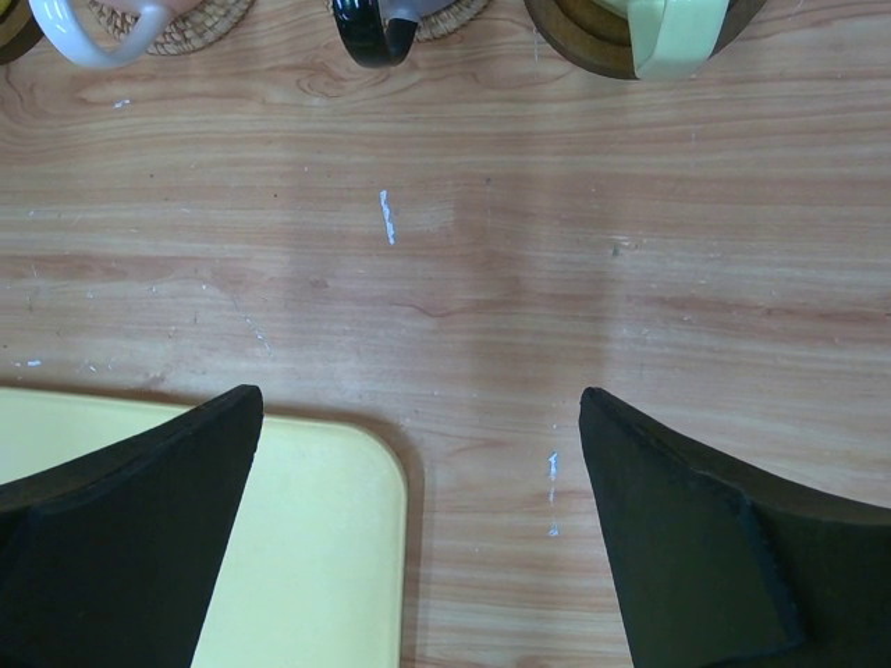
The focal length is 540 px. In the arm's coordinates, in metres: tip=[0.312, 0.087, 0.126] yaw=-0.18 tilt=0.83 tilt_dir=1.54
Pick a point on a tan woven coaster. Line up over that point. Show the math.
Tan woven coaster: at (202, 27)
Where the gripper would land: (466, 361)
Offset right in the image: about -0.129 m
Offset up in the image: about 0.163 m
Image right, in the arm's axes = (cos(yaw), sin(yaw)) = (cos(-0.18), sin(-0.18)) = (0.984, -0.179)
Image up, in the arm's axes = (-sin(yaw), cos(yaw)) = (0.179, 0.984)
Move = offset right * image right + offset up * image up = -0.129 * (0.984, -0.179) + 0.163 * (0.179, 0.984) = (-0.098, 0.183) m
Target = tip + move = (0.312, 0.087) + (-0.098, 0.183) = (0.214, 0.270) m
Length of the move = sqrt((-0.098)^2 + 0.183^2) = 0.208 m
Already lined up (within 0.02 m)? 0.208 >= 0.02, so no
